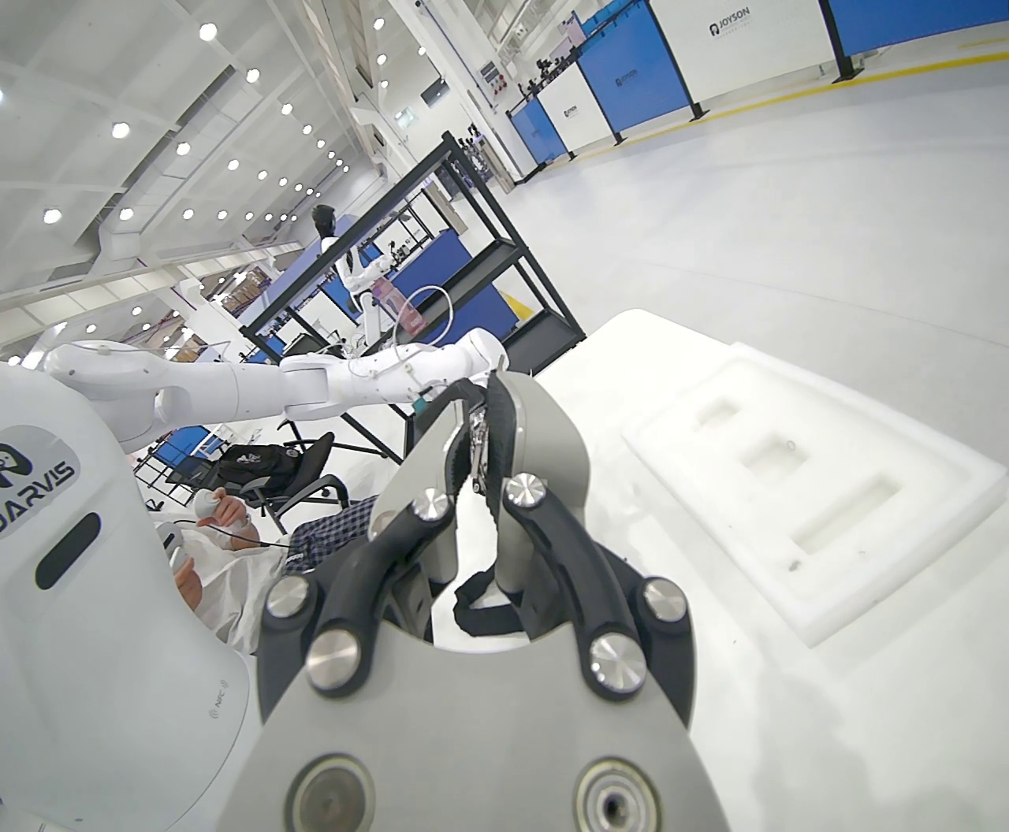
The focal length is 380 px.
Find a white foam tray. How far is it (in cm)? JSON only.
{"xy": [828, 495], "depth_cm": 32.5}
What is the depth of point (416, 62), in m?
5.555
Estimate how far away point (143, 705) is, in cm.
28.6
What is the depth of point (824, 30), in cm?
217.7
